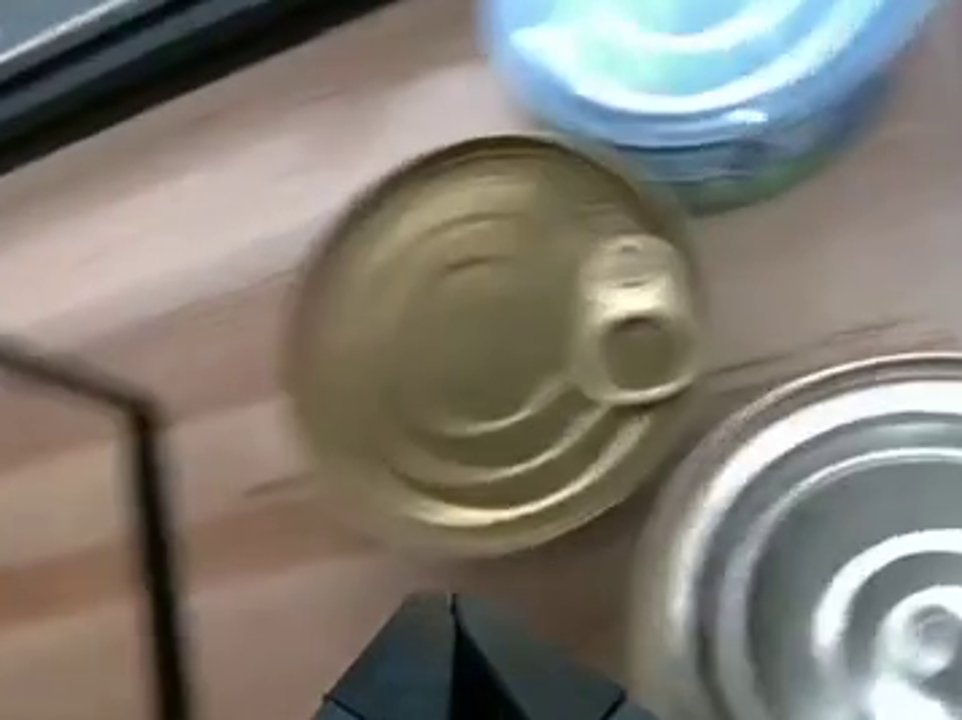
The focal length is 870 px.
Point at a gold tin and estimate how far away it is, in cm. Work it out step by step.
Location: (494, 343)
Edge pixels: (491, 138), (491, 554)
Size in pixels = 554 − 138 = 416 px
Physical size ≈ 8.5 cm
Depth = focal length × physical size ÷ size in pixels = 870 × 8.5 ÷ 416 = 17.8 cm
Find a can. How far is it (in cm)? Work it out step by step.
Location: (720, 82)
Edge pixels: (518, 99), (882, 99)
Size in pixels = 882 − 518 = 364 px
Physical size ≈ 7.2 cm
Depth = focal length × physical size ÷ size in pixels = 870 × 7.2 ÷ 364 = 17.2 cm
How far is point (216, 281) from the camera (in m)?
0.238
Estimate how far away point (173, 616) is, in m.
0.227
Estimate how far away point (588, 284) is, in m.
0.170
